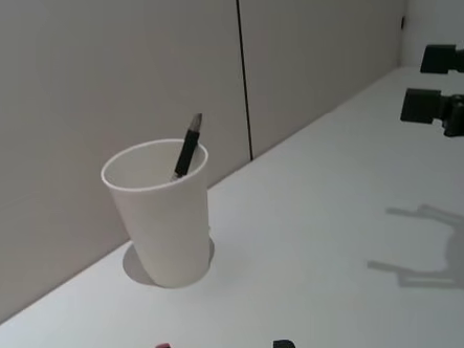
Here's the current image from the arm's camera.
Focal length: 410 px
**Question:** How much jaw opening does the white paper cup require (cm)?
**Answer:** 7.3 centimetres

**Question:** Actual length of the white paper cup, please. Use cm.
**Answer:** 12.7 centimetres

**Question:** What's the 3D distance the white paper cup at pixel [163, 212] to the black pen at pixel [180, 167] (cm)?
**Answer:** 5.1 centimetres

